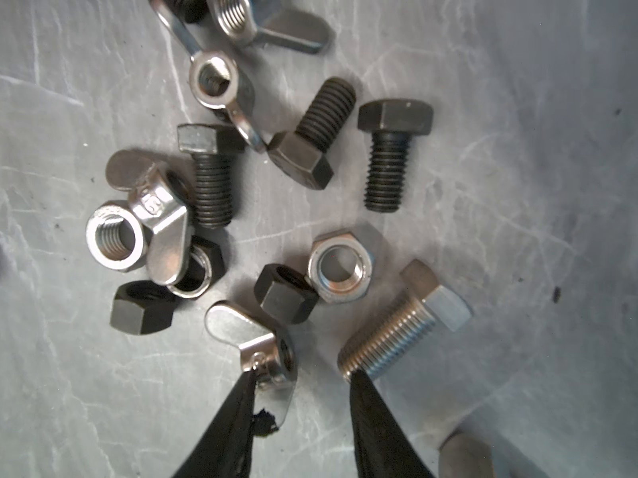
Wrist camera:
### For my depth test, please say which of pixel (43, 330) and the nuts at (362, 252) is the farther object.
pixel (43, 330)

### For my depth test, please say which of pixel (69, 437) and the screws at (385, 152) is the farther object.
pixel (69, 437)

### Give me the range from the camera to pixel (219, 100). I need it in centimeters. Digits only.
8.8

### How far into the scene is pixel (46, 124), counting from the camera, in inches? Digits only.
4.1

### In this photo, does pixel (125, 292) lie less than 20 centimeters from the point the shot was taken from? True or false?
true

